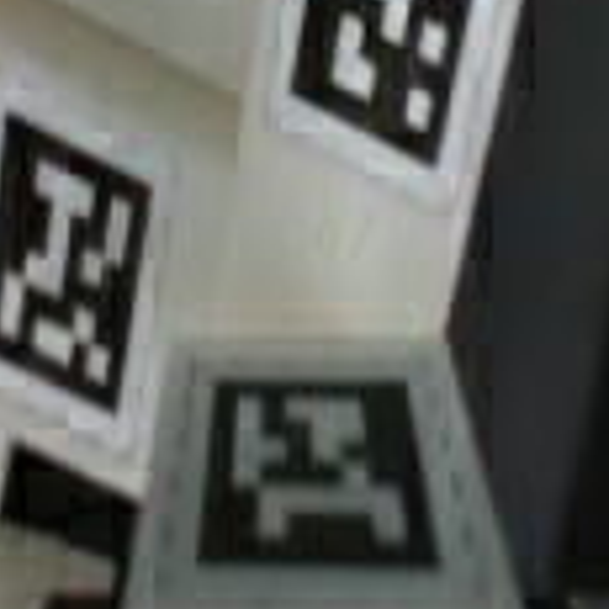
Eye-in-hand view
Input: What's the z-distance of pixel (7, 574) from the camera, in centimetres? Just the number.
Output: 21.6
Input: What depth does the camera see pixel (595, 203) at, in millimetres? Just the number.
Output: 215
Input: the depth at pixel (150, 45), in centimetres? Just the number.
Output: 11.6
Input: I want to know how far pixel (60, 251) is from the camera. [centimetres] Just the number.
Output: 11.3
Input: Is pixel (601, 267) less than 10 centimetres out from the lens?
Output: No
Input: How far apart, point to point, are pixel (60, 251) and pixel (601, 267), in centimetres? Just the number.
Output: 15.2
